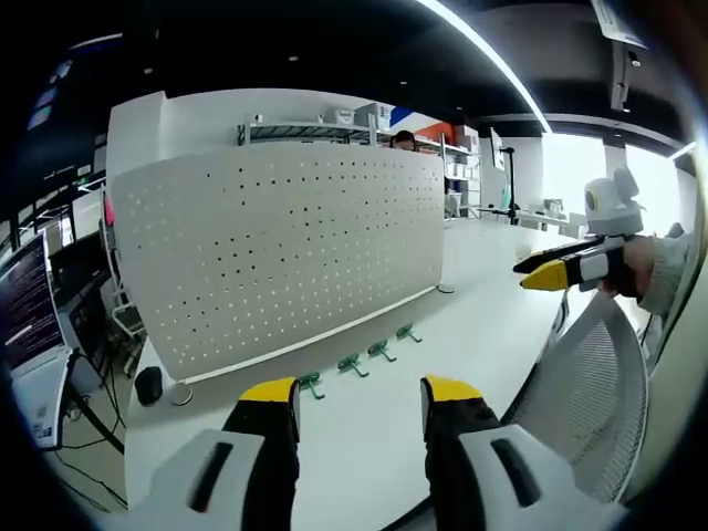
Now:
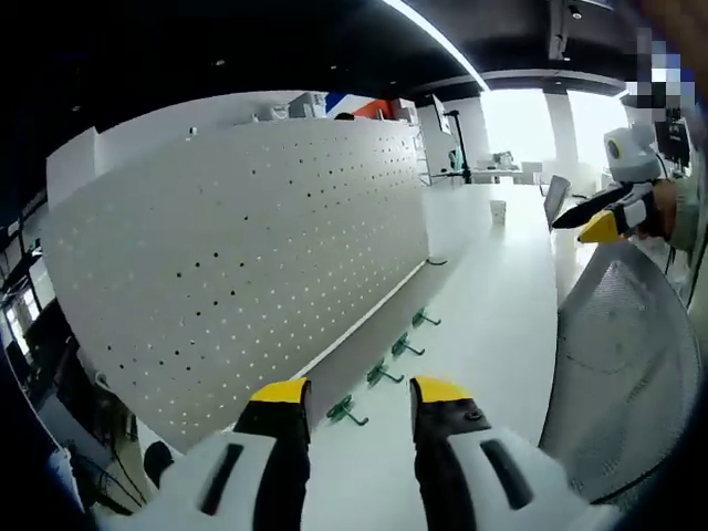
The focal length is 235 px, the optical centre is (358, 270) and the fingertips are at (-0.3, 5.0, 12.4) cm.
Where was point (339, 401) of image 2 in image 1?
[307, 374]
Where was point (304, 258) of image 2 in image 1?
[317, 256]
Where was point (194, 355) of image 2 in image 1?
[210, 305]
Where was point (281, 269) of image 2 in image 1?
[296, 260]
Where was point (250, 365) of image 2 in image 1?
[251, 327]
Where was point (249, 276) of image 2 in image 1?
[268, 258]
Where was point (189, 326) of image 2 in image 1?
[212, 283]
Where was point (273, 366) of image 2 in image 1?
[269, 334]
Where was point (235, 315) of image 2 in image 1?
[249, 285]
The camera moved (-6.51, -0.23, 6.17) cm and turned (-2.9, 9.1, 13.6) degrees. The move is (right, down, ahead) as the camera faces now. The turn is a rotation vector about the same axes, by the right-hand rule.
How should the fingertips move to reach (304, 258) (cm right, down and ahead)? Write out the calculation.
Same point in image 1: (317, 256)
Lens distortion: small
With the camera's turn undone = (317, 256) rotated by (2.9, -9.1, -13.6) degrees = (274, 258)
Disparity in x = 274 - 304 = -30 px
Pixels from centre = 274 - 358 = -84 px
Depth = (focal length * move right - pixels from centre * move ahead) / disparity = (235 * (-6.51) - (-84) * 6.17) / (-30) = (-1529.85 - (-518.28)) / (-30) = -1011.57 / (-30) = 33.7 cm
Right of the camera = (x - centre x) * depth / focal length = (304 - 358) * 33.7 / 235 = -7.7 cm
Down from the camera = (y - centre y) * depth / focal length = (258 - 270) * 33.7 / 235 = -1.7 cm
Offset = (right, down, depth) - fingertips = (-7.7, -1.7, 33.7) - (-0.3, 5.0, 12.4) = (-7.4, -6.7, 21.3) cm
Would closing now pinch that exact spot? no
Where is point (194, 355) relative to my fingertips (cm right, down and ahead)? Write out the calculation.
Same point in image 1: (210, 305)
Lens distortion: too large to triangulate
Depth ~ 21.7 cm
Right of the camera ~ -19.7 cm
Down from the camera ~ 10.2 cm
Offset = (right, down, depth) - fingertips = (-19.7, 10.2, 21.7) - (-0.3, 5.0, 12.4) = (-19.4, 5.2, 9.3) cm
Would closing now pinch that exact spot? no
